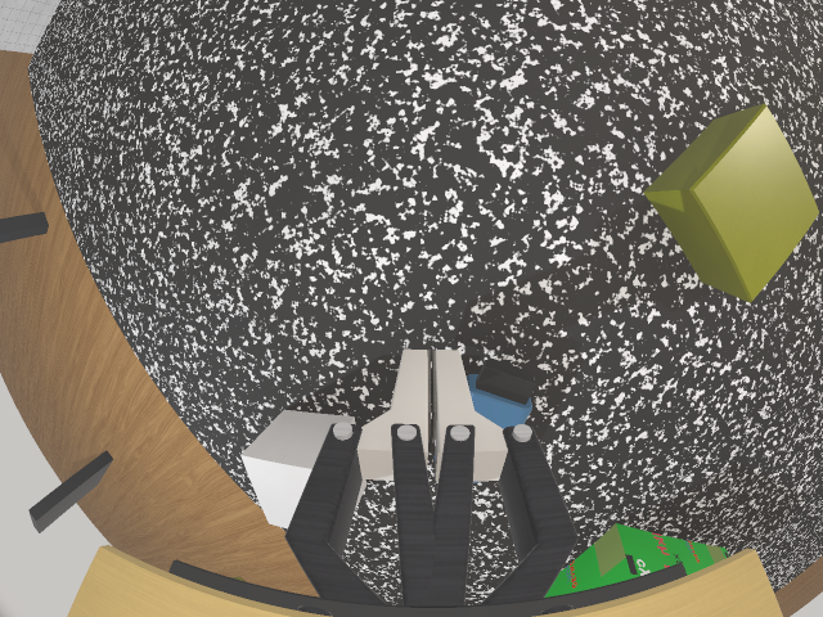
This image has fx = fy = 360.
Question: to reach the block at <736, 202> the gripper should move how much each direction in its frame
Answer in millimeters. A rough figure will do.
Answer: Right: 82 millimetres, then up: 66 millimetres, then back: 20 millimetres

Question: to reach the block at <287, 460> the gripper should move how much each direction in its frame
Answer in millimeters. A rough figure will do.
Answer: Left: 50 millimetres, then down: 29 millimetres, then back: 21 millimetres

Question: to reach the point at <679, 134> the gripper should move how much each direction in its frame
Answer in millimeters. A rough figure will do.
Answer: Right: 86 millimetres, then up: 83 millimetres, then forward: 16 millimetres

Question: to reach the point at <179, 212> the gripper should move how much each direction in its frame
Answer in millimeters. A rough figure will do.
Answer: Left: 112 millimetres, then up: 46 millimetres, then forward: 41 millimetres

